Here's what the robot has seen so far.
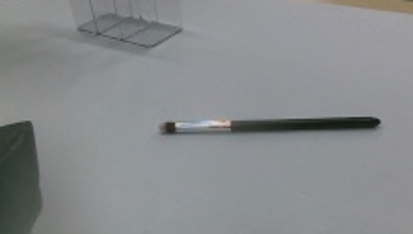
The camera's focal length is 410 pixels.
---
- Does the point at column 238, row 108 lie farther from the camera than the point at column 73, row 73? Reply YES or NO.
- NO
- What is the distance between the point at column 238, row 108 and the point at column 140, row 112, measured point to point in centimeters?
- Around 7.8 centimetres.
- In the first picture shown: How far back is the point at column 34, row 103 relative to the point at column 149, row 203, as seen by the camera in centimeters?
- It's 11.0 centimetres deeper.
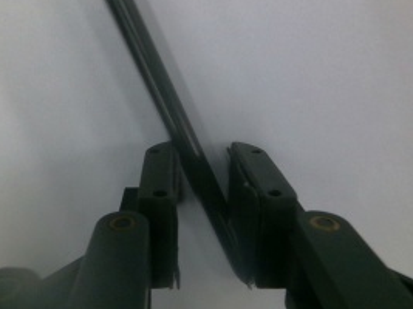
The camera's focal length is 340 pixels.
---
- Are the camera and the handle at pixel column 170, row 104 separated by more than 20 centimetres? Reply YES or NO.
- NO
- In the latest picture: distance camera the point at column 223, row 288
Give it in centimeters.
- It's roughly 11.9 centimetres from the lens.
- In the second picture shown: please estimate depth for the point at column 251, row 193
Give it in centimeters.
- 7.4 centimetres.
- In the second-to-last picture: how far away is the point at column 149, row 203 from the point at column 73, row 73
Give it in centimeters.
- Roughly 20.2 centimetres.
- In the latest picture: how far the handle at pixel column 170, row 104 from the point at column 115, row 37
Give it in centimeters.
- Around 2.6 centimetres, point to point.
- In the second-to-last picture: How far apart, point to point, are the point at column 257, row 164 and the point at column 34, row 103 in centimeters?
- It comes to 20.9 centimetres.
